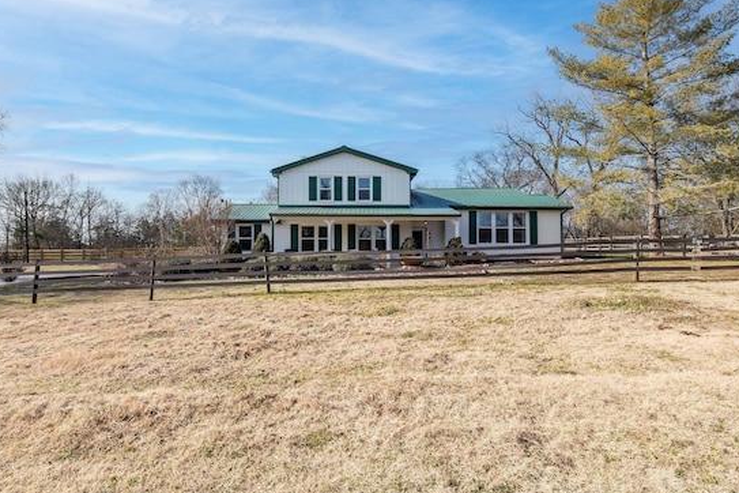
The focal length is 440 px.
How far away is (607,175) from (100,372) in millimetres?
20842

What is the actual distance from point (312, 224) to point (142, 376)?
16771mm

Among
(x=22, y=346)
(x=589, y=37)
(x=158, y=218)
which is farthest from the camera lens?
(x=158, y=218)

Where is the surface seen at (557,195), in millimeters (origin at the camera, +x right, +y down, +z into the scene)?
(16278, -4389, 38853)

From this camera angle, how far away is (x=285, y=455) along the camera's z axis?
10.8 ft

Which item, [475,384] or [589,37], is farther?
[589,37]

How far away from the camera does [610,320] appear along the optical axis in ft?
24.2

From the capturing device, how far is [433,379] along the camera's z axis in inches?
189

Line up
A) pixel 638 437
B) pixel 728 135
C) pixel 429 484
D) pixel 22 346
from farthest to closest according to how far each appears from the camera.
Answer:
pixel 728 135, pixel 22 346, pixel 638 437, pixel 429 484

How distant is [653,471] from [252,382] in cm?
370

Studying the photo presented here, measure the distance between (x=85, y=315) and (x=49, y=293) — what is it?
17.9ft

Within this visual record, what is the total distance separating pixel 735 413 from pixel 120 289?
14.2 meters

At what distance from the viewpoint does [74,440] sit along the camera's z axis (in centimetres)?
355

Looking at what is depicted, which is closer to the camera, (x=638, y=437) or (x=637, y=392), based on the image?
(x=638, y=437)

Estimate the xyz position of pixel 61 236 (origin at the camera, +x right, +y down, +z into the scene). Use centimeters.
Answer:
(-3288, -106, 4697)

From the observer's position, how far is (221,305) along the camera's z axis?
988cm

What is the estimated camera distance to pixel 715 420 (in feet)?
12.1

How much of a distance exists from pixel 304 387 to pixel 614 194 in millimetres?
19335

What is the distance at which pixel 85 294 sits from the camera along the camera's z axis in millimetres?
12722

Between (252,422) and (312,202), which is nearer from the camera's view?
(252,422)

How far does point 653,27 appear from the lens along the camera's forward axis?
19.7 metres

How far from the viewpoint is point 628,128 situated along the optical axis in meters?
19.1

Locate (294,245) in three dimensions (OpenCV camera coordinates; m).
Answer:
(-3.64, -0.01, 21.49)
